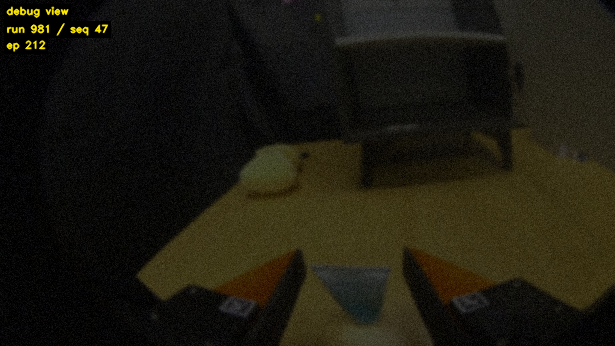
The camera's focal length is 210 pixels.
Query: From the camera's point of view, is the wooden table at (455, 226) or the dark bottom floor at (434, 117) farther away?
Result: the dark bottom floor
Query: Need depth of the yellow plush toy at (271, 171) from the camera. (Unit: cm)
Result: 46.6 cm
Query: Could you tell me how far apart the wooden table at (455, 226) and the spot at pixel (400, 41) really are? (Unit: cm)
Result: 38.5 cm
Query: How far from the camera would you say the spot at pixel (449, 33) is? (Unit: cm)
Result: 22.1 cm
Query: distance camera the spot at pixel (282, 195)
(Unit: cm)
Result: 48.3 cm
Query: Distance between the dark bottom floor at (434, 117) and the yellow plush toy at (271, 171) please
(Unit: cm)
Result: 38.2 cm
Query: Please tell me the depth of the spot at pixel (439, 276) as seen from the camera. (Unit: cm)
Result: 8.9 cm
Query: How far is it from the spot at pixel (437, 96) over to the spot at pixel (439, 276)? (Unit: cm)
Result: 59.3 cm
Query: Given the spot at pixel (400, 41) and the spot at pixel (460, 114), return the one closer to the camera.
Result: the spot at pixel (400, 41)
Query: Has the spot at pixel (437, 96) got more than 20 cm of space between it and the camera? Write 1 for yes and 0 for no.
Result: 1
